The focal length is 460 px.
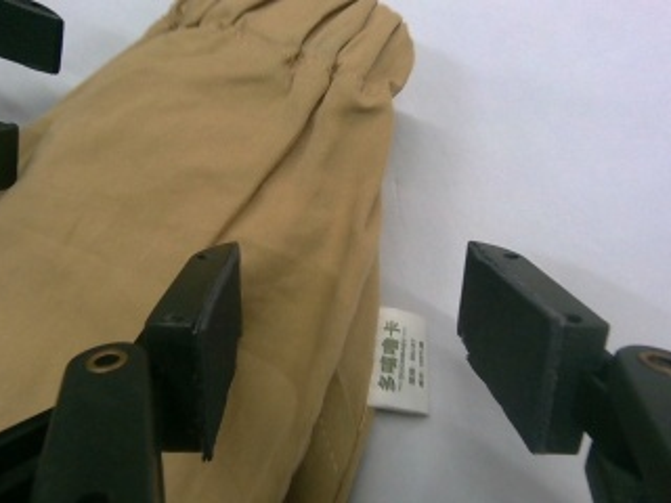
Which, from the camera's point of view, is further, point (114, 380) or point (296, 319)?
point (296, 319)

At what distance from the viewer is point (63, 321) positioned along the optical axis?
0.363 feet

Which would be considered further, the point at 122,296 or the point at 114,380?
the point at 122,296

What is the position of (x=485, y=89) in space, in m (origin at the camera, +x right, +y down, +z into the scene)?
(0.054, -0.058, 0.166)

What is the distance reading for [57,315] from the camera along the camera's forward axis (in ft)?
0.367

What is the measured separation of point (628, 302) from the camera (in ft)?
0.410

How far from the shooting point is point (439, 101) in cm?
16.7

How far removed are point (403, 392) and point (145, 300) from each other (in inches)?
2.76

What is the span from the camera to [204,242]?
0.120 m

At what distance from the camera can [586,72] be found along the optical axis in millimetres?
163

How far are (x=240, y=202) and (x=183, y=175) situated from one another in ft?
0.077

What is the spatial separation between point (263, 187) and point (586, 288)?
94mm

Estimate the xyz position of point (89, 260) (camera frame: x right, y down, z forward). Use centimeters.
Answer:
(-6.7, 0.3, 12.0)

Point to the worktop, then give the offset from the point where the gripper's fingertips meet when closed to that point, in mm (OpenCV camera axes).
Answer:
[600, 126], offset (83, -47, 39)

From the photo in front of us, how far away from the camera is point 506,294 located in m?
0.082

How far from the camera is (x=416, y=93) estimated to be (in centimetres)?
17.1

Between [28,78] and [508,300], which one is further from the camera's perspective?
[28,78]

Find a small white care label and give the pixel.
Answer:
(401, 359)

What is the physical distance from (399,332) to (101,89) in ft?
0.446
